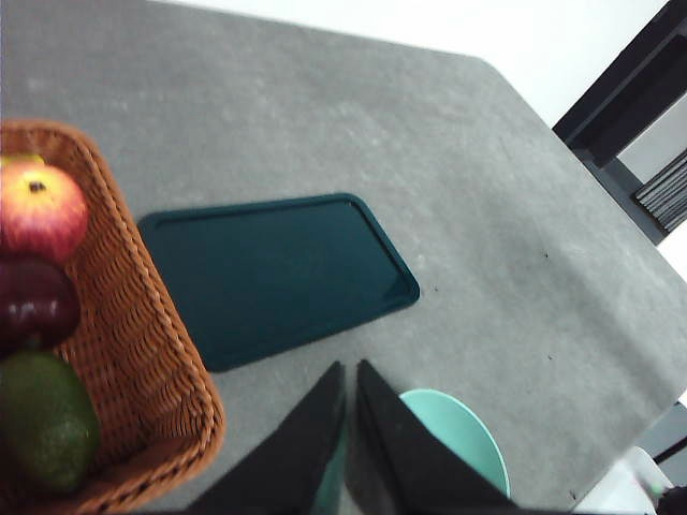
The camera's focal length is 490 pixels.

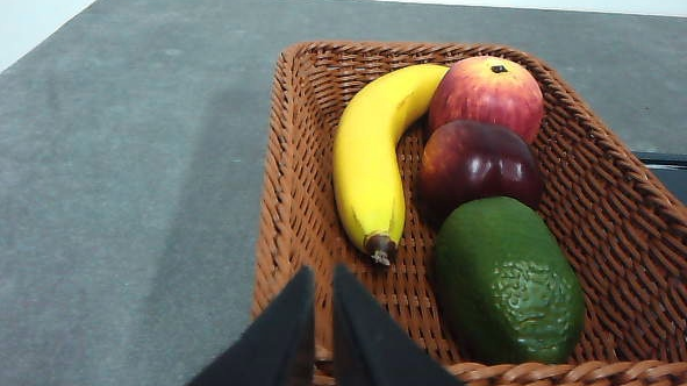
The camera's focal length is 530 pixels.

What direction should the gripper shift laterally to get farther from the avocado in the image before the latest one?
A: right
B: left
A
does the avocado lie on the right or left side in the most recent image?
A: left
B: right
B
